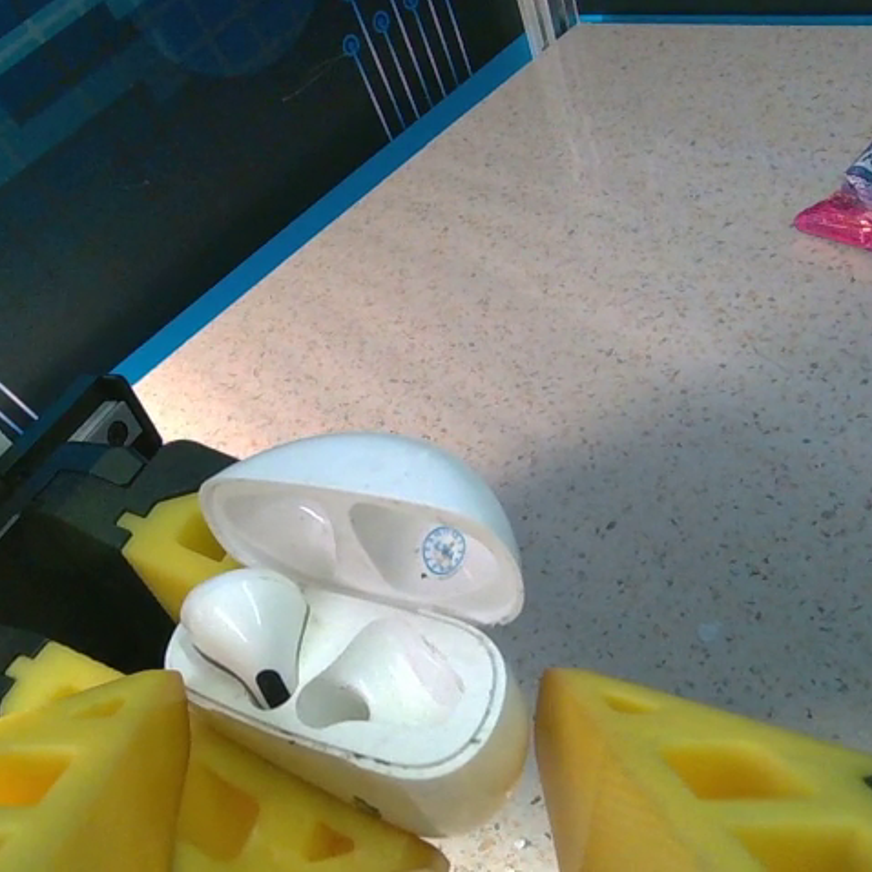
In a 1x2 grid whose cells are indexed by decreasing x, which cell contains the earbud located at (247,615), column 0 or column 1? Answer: Column 1.
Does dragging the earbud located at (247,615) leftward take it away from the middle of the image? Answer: Yes.
